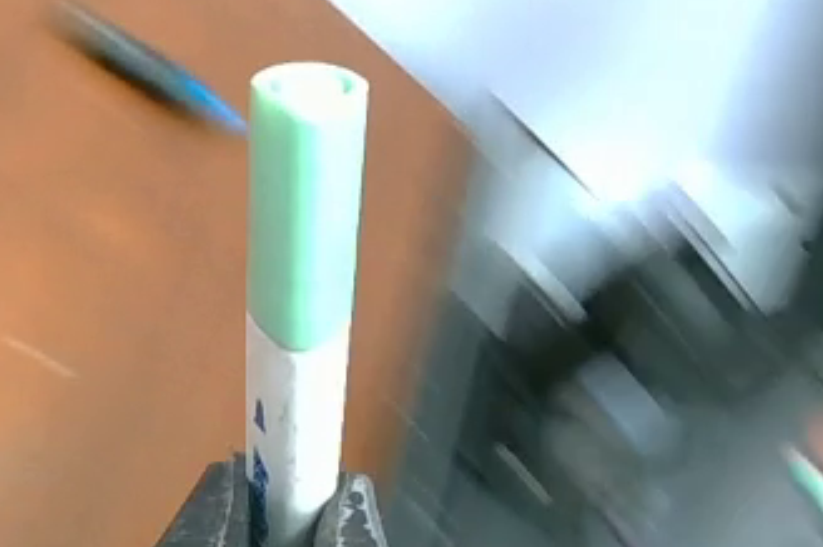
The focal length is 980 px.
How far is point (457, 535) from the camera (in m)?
0.49
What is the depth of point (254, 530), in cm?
13.4
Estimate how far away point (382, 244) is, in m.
0.59
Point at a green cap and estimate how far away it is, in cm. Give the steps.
Location: (307, 106)
Edge pixels: (292, 350), (311, 64)
Size in pixels = √((311 − 292)² + (350 − 64)²) = 287 px
Physical size ≈ 3.3 cm
Depth = focal length × physical size / size in pixels = 980 × 3.3 / 287 = 11.3 cm
